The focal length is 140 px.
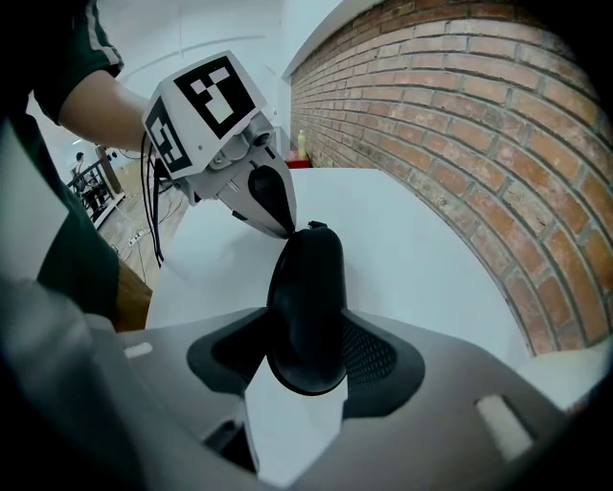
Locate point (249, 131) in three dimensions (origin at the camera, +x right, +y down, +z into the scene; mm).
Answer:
(-49, -93, 104)

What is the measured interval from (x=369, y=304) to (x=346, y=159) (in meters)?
0.750

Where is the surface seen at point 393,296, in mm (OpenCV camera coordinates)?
(116, 76, 168)

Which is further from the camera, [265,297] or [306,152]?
[306,152]

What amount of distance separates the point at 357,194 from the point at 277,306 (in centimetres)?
32.6

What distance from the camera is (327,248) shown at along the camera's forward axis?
0.126 m

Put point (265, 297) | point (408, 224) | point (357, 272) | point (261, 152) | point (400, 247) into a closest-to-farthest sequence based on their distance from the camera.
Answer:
point (261, 152) → point (265, 297) → point (357, 272) → point (400, 247) → point (408, 224)

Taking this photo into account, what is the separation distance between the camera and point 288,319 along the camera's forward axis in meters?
0.095

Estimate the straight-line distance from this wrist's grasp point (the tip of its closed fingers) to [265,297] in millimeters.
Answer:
73

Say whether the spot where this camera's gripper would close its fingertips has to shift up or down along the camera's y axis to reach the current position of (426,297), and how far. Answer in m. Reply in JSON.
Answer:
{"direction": "down", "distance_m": 0.030}

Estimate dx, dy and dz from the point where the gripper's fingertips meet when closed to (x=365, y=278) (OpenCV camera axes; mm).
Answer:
(89, 0, 81)

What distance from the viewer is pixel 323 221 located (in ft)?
0.866

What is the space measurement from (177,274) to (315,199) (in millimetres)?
292

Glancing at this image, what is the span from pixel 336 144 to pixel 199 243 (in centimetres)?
86.7

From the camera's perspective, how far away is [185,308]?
14.4 centimetres

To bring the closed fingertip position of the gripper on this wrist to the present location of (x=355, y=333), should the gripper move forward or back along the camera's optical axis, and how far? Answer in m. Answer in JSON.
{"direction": "back", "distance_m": 0.035}

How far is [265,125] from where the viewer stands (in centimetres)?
10.9

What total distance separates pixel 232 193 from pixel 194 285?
142 millimetres

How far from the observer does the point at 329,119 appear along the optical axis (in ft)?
2.534

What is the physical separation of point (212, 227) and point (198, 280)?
0.360 feet

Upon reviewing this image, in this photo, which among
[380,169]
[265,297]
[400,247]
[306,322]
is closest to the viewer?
[306,322]

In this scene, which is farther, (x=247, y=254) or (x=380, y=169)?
(x=380, y=169)

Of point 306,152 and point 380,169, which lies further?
point 306,152

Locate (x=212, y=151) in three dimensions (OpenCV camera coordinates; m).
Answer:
(-0.063, -0.059, 0.078)

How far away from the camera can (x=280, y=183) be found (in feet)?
0.569

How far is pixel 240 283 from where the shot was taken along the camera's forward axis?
17.5 cm

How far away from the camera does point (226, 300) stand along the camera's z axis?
15.8 cm
